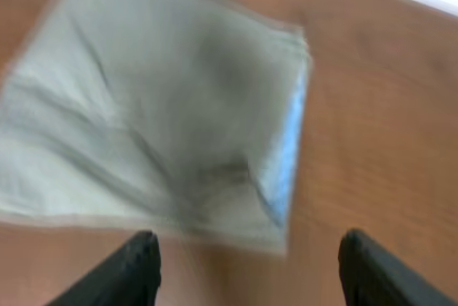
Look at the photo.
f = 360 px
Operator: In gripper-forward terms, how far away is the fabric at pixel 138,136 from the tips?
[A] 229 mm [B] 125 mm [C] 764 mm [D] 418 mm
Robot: A
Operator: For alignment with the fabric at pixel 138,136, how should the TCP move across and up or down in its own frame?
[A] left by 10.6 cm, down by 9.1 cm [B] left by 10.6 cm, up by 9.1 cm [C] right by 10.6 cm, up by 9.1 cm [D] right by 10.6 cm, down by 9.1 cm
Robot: A
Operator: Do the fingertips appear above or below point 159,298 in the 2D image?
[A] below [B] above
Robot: B
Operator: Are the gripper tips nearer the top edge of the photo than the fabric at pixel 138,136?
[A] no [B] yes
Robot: A
